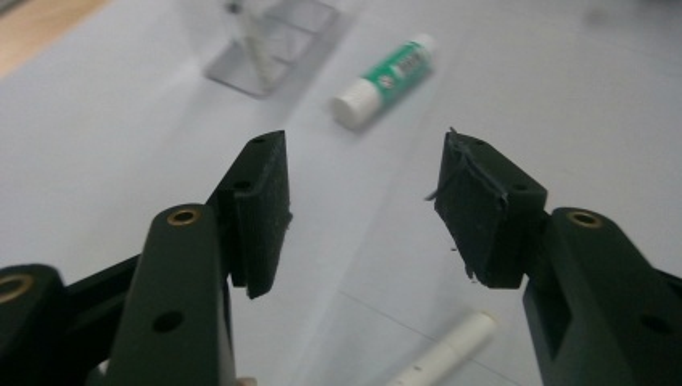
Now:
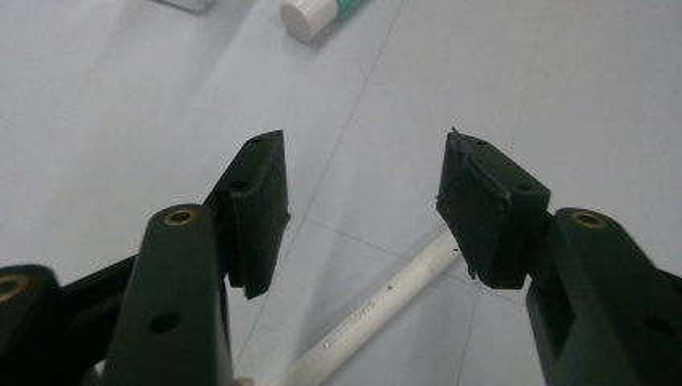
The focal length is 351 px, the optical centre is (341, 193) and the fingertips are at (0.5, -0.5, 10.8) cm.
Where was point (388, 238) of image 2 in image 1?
[417, 318]
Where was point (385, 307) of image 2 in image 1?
[413, 385]
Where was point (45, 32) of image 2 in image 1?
[130, 106]
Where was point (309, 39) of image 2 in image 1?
[354, 126]
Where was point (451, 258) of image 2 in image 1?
[476, 340]
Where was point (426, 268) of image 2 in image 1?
[452, 352]
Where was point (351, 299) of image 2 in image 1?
[379, 375]
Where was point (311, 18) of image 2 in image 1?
[357, 107]
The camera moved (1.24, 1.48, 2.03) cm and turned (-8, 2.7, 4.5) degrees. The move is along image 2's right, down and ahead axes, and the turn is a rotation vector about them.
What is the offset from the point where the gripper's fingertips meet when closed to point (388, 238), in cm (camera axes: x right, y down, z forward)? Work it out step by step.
Match in image 1: (417, 318)
Lens distortion: small
Corrected for the turn = (417, 318) rotated by (8, -2.7, -4.5) degrees = (405, 259)
Disparity in y = 259 - 238 = 21 px
Pixels from centre = 259 - 193 = 66 px
Depth = (focal length * move down - pixels from centre * move ahead) / disparity = (351 * 1.48 - 66 * 2.03) / 21 = (519.48 - 133.98) / 21 = 385.5 / 21 = 18.4 cm
Right of the camera = (x - centre x) * depth / focal length = (388 - 341) * 18.4 / 351 = 2.5 cm
Down from the camera = (y - centre y) * depth / focal length = (238 - 193) * 18.4 / 351 = 2.4 cm
From the fingertips = (right, down, depth) - fingertips = (2.5, 2.4, 18.4) - (0.5, -0.5, 10.8) = (2.0, 2.9, 7.6) cm
Is that point where the fingertips would close? no
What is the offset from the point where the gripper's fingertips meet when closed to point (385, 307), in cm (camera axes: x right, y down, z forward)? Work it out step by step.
Match in image 1: (413, 385)
Lens distortion: small, but there's too little parallax to triangulate reliably
Depth: about 16.4 cm
Right of the camera = (x - centre x) * depth / focal length = (385 - 341) * 16.4 / 351 = 2.1 cm
Down from the camera = (y - centre y) * depth / focal length = (307 - 193) * 16.4 / 351 = 5.3 cm
From the fingertips = (right, down, depth) - fingertips = (2.1, 5.3, 16.4) - (0.5, -0.5, 10.8) = (1.6, 5.8, 5.6) cm
Is that point where the fingertips would close? no
